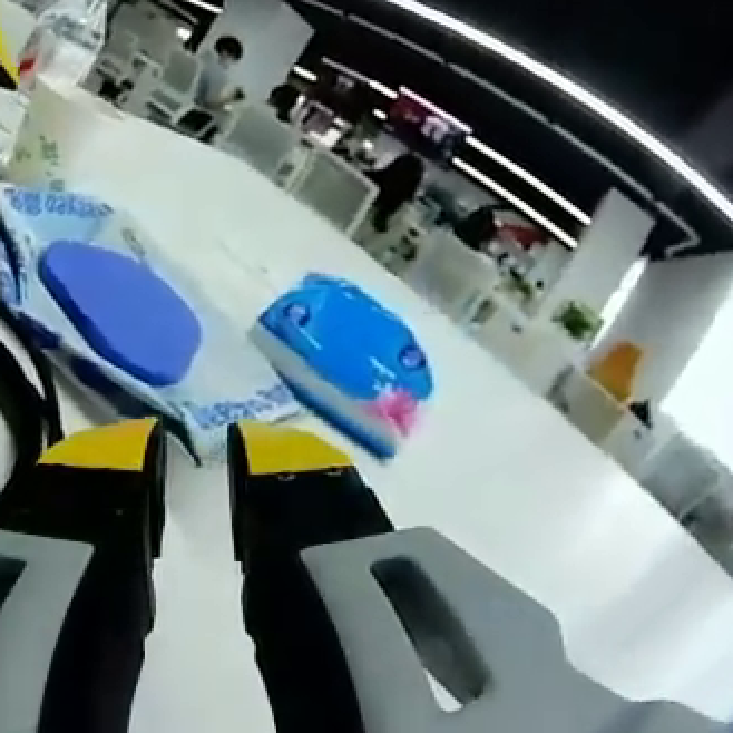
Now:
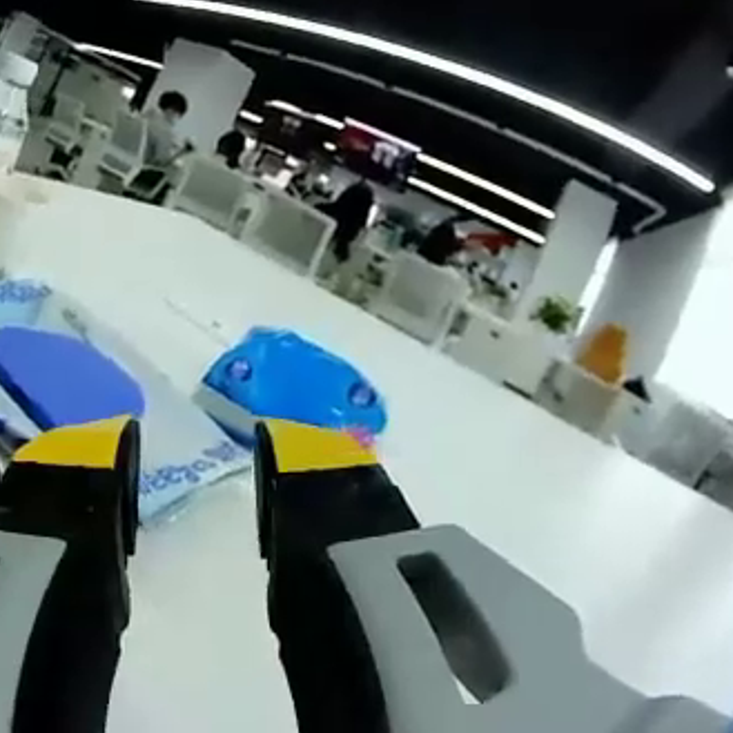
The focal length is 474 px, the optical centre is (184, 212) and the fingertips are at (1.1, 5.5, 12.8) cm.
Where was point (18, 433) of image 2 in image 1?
[72, 350]
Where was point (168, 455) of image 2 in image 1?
[225, 391]
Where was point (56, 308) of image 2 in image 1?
[116, 227]
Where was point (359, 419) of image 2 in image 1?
[406, 383]
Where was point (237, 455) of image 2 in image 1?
[290, 400]
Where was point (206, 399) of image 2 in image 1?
[261, 340]
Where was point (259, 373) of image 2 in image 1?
[316, 319]
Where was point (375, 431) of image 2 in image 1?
[420, 397]
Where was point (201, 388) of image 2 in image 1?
[257, 328]
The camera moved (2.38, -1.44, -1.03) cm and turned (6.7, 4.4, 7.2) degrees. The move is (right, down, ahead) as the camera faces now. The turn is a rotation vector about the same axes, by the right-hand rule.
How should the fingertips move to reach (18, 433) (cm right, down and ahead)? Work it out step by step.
In image 1: (72, 350)
Lens distortion: too large to triangulate
Estimated depth ≈ 19.4 cm
Right of the camera ≈ -7.7 cm
Down from the camera ≈ 10.3 cm
Offset = (right, down, depth) - fingertips = (-7.7, 10.3, 19.4) - (1.1, 5.5, 12.8) = (-8.8, 4.8, 6.6) cm
Between the fingers? no
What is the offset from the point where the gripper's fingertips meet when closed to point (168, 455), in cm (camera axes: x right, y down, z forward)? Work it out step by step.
In image 1: (225, 391)
Lens distortion: too large to triangulate
Estimated depth ≈ 21.7 cm
Right of the camera ≈ -0.8 cm
Down from the camera ≈ 12.3 cm
Offset = (right, down, depth) - fingertips = (-0.8, 12.3, 21.7) - (1.1, 5.5, 12.8) = (-1.9, 6.8, 8.9) cm
Between the fingers? no
